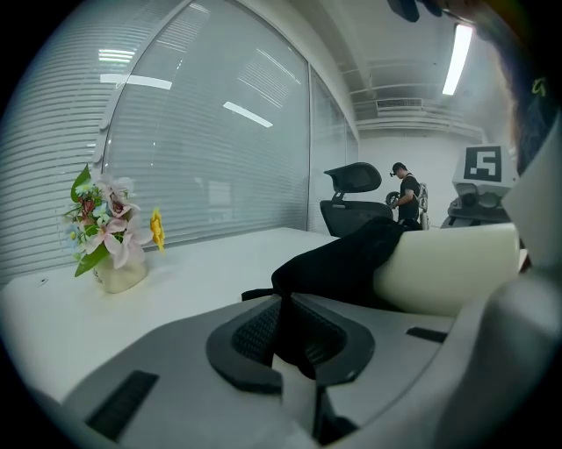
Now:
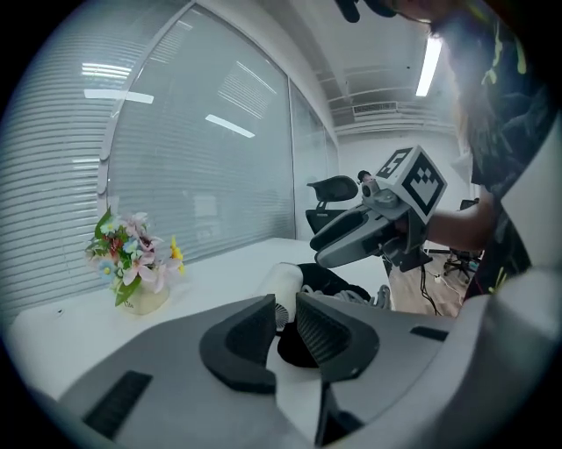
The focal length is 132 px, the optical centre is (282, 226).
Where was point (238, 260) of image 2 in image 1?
[238, 247]
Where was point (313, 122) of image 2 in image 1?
[334, 114]
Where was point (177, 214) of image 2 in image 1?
[176, 190]
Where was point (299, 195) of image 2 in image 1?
[313, 188]
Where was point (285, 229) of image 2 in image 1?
[298, 220]
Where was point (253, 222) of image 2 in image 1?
[261, 208]
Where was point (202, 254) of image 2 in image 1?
[200, 237]
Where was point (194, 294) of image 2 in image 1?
[175, 277]
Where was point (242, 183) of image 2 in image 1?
[252, 164]
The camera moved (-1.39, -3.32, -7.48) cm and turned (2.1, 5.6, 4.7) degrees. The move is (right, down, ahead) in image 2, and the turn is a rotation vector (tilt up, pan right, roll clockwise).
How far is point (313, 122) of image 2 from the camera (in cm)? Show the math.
In image 1: (334, 114)
Lens distortion: too large to triangulate
Depth: about 148.7 cm
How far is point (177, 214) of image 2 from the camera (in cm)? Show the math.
In image 1: (176, 190)
Lens distortion: too large to triangulate
Depth: about 40.7 cm
